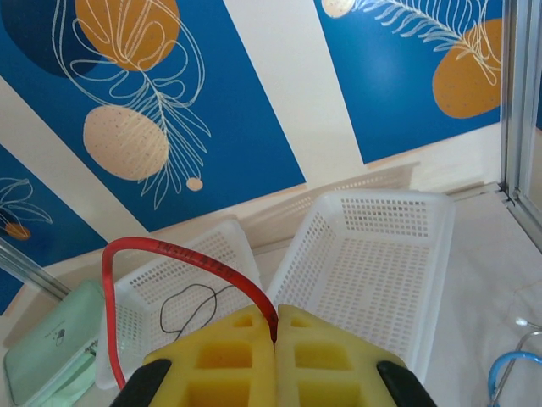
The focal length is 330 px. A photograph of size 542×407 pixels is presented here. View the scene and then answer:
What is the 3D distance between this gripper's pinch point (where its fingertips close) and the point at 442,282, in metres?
0.445

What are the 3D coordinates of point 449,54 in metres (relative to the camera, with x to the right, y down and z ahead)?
(0.291, -0.240, 0.532)

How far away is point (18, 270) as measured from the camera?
2.937 feet

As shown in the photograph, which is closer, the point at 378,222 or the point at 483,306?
the point at 483,306

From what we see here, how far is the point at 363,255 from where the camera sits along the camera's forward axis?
2.190 ft

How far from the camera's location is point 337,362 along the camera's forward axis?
0.236 ft

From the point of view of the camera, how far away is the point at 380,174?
0.694 meters

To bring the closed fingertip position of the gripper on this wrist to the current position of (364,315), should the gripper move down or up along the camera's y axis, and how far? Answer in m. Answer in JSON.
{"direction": "down", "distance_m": 0.161}

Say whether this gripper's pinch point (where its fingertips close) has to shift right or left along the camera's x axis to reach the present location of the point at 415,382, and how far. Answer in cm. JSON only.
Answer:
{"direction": "right", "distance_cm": 2.4}

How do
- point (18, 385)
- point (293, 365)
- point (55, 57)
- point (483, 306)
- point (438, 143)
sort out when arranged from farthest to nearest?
point (18, 385) > point (438, 143) > point (55, 57) > point (483, 306) > point (293, 365)

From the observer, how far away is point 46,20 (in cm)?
52.0

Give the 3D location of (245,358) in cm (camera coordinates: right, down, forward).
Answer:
(-0.5, 3.4, 7.2)

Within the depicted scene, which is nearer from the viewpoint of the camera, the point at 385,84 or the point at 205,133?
the point at 385,84

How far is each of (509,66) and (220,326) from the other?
2.150ft

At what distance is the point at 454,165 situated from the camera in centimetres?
67.3

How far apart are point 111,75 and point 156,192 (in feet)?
0.856

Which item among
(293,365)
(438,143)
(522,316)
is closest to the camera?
(293,365)

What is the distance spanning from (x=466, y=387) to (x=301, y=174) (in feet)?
1.471

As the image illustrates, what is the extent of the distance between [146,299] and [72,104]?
463 mm

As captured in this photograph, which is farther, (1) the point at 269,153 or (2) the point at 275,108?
(1) the point at 269,153

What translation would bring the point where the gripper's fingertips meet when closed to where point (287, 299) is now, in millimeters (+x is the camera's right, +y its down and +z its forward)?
(31, 138, 501)

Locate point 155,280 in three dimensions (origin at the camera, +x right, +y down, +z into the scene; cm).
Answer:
(-27.2, 18.3, 79.1)

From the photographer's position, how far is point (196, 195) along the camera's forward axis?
29.42 inches

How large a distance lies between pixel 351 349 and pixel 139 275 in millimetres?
792

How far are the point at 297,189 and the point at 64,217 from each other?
56.9 cm

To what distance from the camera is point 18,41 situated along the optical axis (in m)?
0.542

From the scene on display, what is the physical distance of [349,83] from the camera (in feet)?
1.868
